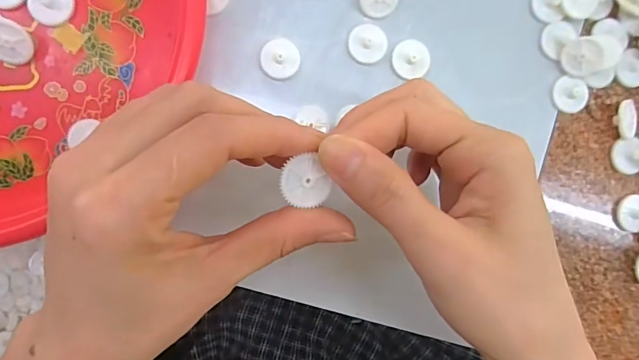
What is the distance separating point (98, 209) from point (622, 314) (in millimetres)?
291

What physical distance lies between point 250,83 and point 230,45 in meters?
0.023

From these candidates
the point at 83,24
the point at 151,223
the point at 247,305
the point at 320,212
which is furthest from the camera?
the point at 247,305

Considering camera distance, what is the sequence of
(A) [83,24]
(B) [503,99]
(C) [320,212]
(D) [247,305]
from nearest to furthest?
(C) [320,212] → (A) [83,24] → (B) [503,99] → (D) [247,305]

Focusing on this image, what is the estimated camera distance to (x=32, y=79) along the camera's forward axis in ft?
0.746

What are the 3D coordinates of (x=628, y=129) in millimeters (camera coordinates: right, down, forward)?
(179, -29, 255)

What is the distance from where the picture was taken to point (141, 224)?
0.132 m

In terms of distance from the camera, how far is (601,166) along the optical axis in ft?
0.860

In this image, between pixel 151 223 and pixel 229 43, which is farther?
pixel 229 43

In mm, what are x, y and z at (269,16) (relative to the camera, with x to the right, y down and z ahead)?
(-27, -90, 243)

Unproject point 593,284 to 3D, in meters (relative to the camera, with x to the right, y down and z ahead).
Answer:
(0.164, 0.062, 0.263)

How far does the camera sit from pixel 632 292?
0.266 metres

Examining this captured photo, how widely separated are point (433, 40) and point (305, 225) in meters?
0.146

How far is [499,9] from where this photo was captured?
0.826ft

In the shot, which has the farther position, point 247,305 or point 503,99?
point 247,305

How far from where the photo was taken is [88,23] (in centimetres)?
22.8

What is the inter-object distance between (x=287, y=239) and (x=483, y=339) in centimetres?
7.9

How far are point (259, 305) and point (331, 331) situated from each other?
2.41 inches

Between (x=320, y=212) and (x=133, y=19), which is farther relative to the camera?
(x=133, y=19)

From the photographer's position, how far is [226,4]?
0.778ft

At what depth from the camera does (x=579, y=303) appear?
262 mm

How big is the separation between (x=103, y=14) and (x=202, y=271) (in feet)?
0.505

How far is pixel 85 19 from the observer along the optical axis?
228 millimetres
